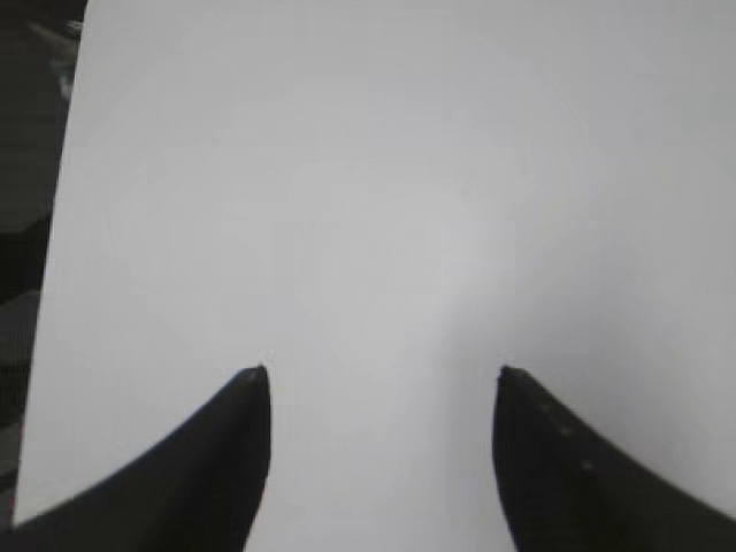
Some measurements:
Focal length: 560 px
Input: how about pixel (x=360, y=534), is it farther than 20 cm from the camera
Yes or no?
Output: yes
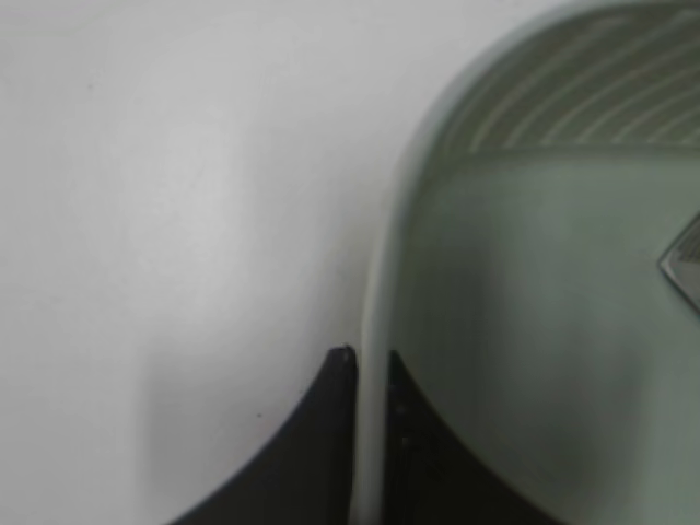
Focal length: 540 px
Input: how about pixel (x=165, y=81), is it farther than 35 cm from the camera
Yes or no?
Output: no
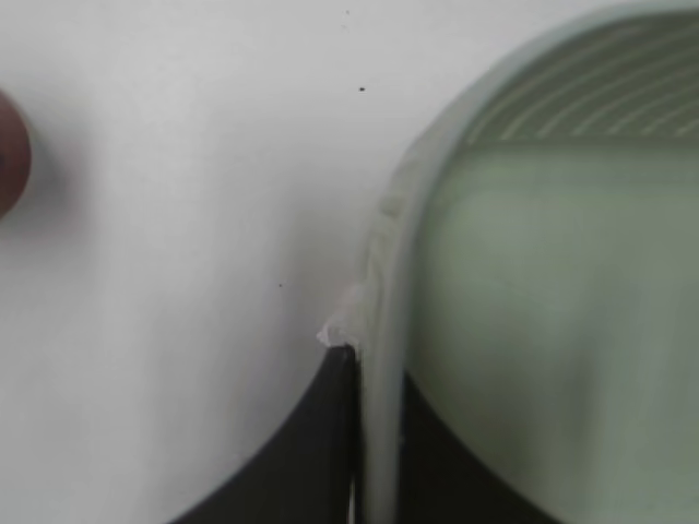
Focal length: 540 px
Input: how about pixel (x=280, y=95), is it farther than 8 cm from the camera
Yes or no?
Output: yes
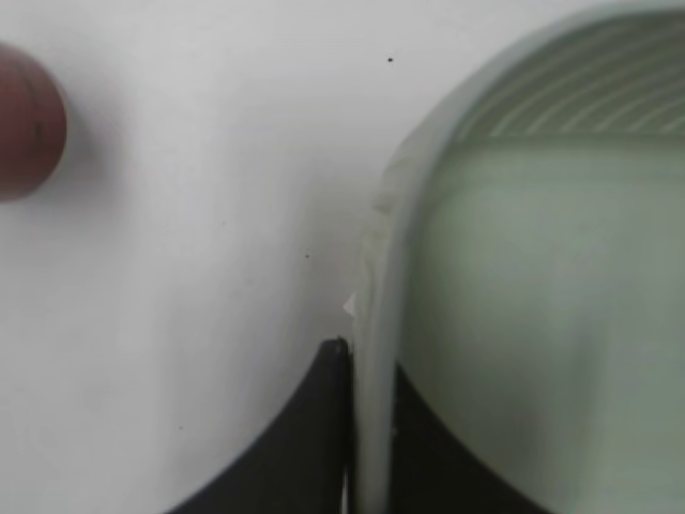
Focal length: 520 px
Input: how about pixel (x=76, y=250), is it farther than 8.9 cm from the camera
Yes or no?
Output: yes
